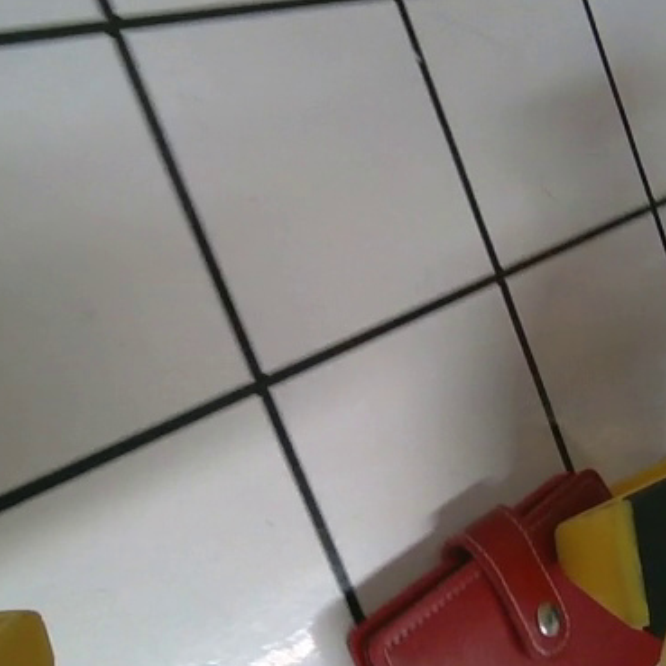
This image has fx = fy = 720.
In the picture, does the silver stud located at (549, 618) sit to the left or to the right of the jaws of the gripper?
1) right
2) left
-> 1
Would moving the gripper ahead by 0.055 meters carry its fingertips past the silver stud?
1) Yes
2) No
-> 2
